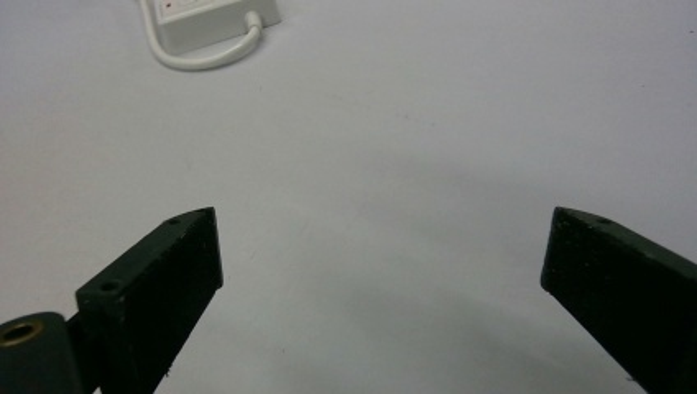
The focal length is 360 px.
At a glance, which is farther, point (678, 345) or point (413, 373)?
point (413, 373)

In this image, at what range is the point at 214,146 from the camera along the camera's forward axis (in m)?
0.195

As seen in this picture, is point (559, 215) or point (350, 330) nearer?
point (559, 215)

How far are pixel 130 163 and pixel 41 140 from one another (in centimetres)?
7.4

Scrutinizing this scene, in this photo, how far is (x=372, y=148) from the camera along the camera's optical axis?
181 mm

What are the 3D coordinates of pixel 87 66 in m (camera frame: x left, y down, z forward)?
(0.200, -0.100, 0.272)

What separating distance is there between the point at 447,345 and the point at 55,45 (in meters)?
0.383

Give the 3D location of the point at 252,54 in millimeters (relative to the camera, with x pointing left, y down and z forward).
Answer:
(68, -101, 253)

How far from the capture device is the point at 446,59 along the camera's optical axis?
0.727ft

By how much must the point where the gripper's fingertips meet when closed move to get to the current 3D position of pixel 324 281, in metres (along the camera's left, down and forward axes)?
(0.018, 0.027, 0.028)

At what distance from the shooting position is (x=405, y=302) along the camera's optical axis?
13.2 centimetres

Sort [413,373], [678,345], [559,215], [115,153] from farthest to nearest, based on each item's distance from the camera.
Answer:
1. [115,153]
2. [413,373]
3. [559,215]
4. [678,345]

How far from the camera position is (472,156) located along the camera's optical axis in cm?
17.1

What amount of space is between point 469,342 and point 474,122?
0.111m

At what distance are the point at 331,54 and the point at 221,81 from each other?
0.247ft

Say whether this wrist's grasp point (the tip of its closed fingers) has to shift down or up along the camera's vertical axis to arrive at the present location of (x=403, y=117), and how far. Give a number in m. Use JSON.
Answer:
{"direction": "up", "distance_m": 0.049}

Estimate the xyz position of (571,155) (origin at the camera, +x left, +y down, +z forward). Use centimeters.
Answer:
(-10.4, -1.9, 16.6)

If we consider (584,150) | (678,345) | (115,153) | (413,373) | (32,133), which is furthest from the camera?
(32,133)

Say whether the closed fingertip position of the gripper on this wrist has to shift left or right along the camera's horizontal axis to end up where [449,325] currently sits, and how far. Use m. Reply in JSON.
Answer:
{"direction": "right", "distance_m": 0.027}

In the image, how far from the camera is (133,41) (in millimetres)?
289

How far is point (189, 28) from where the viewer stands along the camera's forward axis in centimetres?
25.7

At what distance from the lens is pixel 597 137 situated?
0.560ft

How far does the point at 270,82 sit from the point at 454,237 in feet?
0.502

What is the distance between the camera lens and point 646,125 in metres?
0.172

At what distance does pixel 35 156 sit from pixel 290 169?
15.8cm

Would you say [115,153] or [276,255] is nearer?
[276,255]

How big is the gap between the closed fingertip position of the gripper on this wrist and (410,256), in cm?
3.9
